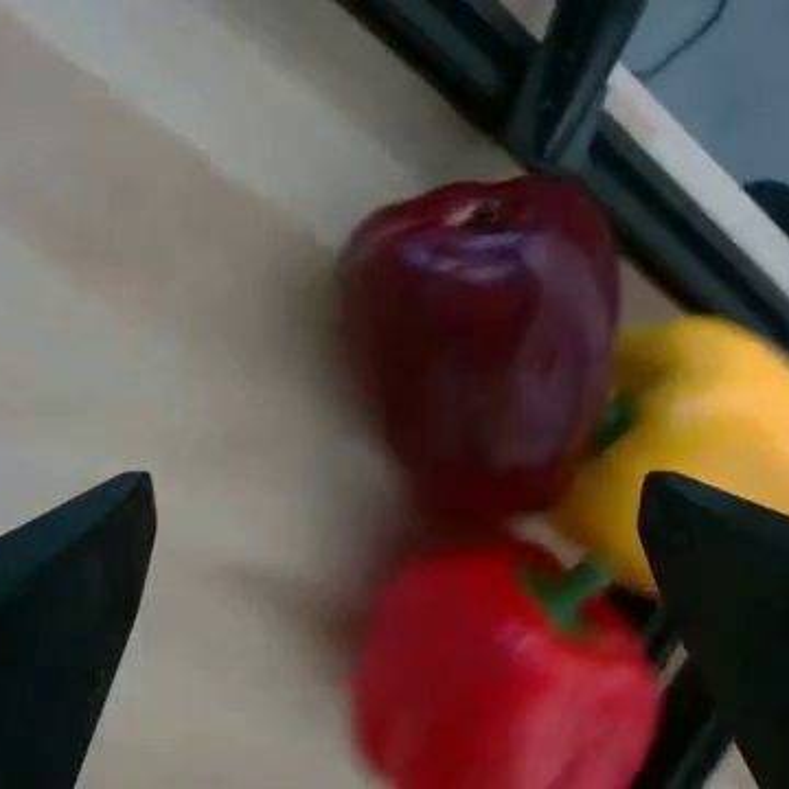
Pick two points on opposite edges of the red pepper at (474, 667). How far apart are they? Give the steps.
Real size ≈ 7.8 cm
Edges: (358, 667), (649, 667)
Size in the image = 649 - 358 = 291 px
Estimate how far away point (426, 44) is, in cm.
18.2
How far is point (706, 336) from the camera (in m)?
0.184
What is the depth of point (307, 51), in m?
0.182
